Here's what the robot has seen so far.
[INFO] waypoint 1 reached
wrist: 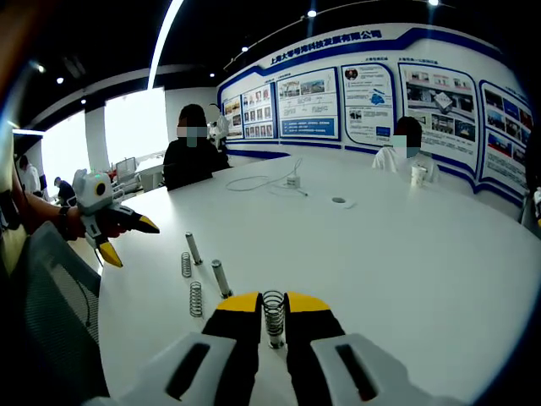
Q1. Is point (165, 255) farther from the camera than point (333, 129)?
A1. No.

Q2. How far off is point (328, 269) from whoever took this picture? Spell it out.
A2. Twenty-four centimetres.

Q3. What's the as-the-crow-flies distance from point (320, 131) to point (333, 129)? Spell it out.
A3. Twenty-four centimetres.

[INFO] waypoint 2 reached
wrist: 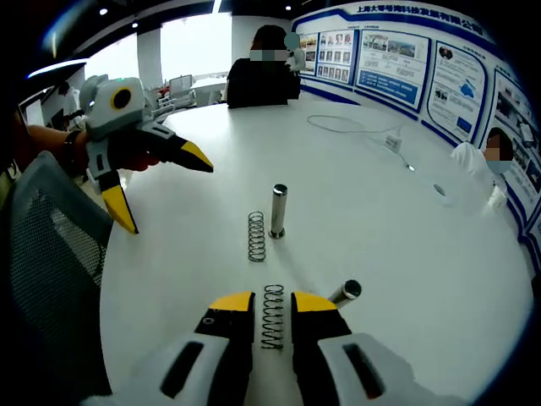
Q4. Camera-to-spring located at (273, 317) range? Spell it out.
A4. Twelve centimetres.

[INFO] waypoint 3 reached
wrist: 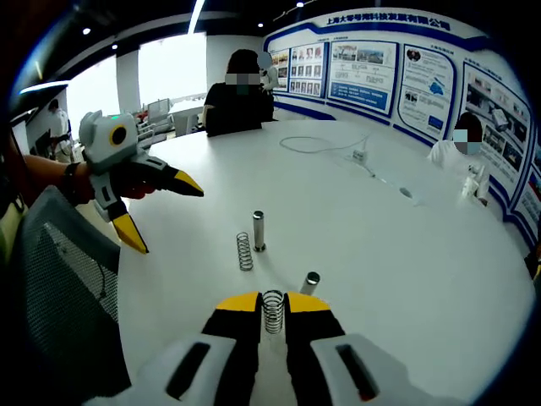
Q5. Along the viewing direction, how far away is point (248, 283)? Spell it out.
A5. Nineteen centimetres.

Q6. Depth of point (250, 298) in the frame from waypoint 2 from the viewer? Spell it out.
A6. Ten centimetres.

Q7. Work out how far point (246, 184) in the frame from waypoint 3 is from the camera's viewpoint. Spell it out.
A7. Thirty-five centimetres.

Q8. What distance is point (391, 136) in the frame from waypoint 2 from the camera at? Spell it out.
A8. Thirty-five centimetres.

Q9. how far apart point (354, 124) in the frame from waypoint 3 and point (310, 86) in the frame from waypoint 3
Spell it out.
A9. Two hundred thirty-six centimetres.

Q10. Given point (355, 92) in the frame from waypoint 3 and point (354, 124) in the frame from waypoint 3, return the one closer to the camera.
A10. Point (354, 124) in the frame from waypoint 3.

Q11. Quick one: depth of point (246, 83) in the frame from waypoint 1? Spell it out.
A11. Three hundred nine centimetres.

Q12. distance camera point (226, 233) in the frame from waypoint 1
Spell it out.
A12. Thirty-five centimetres.

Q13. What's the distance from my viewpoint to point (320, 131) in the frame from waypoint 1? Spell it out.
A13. Two hundred thirty-three centimetres.

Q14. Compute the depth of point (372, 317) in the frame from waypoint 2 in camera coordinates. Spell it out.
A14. Twelve centimetres.

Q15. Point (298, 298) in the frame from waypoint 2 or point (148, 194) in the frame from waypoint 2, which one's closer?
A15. Point (298, 298) in the frame from waypoint 2.

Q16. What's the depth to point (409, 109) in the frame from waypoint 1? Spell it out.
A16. One hundred twenty-six centimetres.

